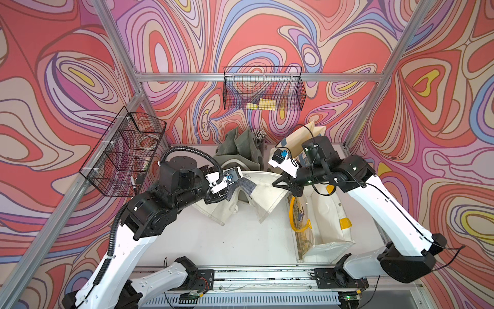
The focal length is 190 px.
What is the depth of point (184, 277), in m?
0.62
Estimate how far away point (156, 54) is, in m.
0.85
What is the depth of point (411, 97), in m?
0.78
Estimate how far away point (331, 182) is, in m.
0.47
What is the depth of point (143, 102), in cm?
97.9
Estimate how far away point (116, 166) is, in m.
0.75
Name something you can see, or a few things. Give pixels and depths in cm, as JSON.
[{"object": "aluminium frame crossbar", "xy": [226, 78], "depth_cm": 89.6}, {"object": "yellow sticky notes", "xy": [265, 104], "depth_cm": 93.7}]
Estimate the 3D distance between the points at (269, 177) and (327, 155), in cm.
20.8
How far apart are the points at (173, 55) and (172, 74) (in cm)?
8.7
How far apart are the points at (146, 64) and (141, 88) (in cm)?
12.0
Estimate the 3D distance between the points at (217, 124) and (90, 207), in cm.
72.8
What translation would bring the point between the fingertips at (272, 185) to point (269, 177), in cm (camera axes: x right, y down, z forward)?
-1.3, -2.8, -1.5
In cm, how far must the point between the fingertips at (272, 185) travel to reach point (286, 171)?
10.6
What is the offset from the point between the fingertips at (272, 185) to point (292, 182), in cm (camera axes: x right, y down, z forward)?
4.6, -1.7, -9.6
